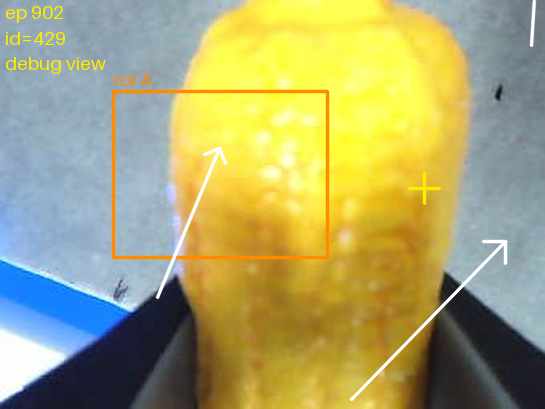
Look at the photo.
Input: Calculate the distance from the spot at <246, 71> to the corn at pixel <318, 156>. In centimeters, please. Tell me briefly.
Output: 1.5 cm
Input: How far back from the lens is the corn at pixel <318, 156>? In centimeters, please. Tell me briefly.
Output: Close to 9.2 cm.
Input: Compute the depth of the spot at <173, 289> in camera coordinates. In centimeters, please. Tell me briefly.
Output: Estimated at 11.5 cm.
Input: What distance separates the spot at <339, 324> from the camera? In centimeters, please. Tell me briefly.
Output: Looks like 10.0 cm.
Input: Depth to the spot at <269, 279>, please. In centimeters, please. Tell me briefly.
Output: 9.9 cm, roughly.
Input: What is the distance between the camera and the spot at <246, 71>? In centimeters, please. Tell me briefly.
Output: About 9.5 cm.
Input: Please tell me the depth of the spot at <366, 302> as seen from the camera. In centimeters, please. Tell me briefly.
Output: Approximately 10.0 cm.
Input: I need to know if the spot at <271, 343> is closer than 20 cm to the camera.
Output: yes
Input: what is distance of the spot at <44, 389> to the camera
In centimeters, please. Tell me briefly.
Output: Approximately 8.8 cm.
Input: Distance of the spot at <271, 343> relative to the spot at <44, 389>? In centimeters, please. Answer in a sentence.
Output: That's roughly 3.0 cm.
